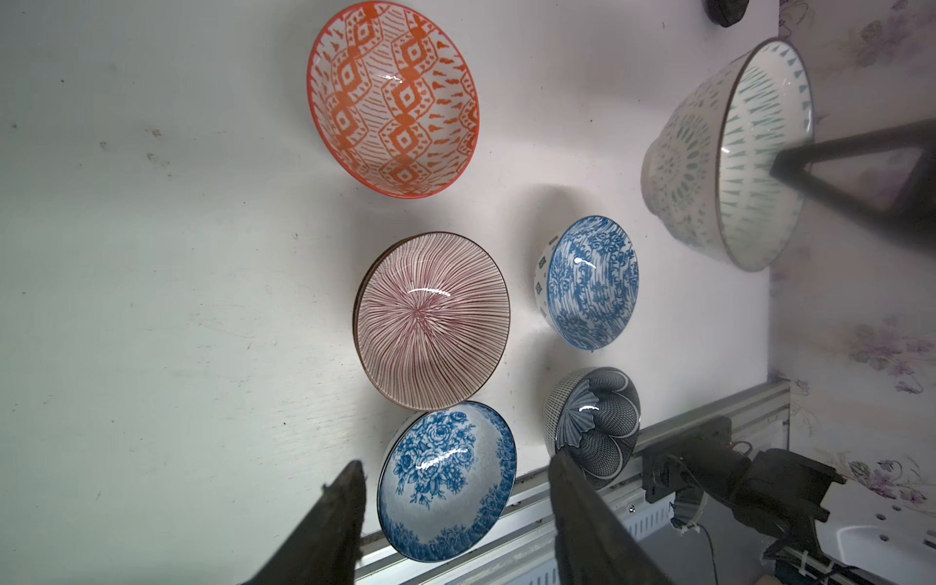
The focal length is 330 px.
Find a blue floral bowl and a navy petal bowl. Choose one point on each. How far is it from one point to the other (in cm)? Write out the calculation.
Blue floral bowl: at (445, 481), depth ≈ 29.9 cm
Navy petal bowl: at (592, 419), depth ≈ 36.8 cm
Offset in the image plane ≈ 16.3 cm
Depth offset = 36.8 - 29.9 = 6.9 cm
Straight-line distance = √(offset in the image plane² + depth offset²) = √(16.3² + 6.9²) = 17.7 cm
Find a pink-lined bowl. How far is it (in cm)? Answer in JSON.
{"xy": [433, 320], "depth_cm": 27.0}
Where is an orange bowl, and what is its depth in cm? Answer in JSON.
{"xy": [392, 98], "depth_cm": 26.0}
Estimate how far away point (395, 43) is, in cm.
23.5
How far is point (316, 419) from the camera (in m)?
0.26
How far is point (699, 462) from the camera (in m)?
0.44
